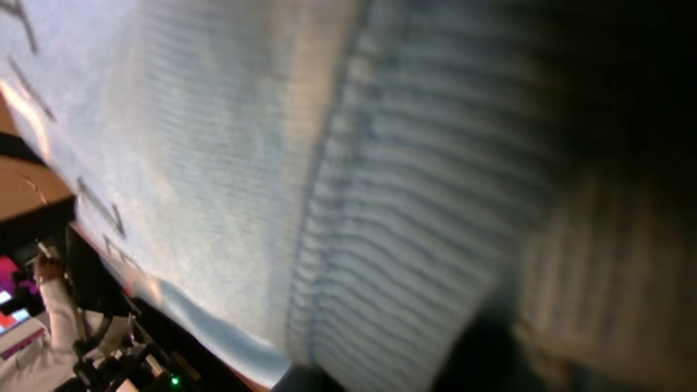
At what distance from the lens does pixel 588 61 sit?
0.043 metres

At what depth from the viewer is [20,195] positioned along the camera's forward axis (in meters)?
0.161

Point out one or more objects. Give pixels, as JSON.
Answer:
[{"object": "ribbed hem", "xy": [359, 218]}]
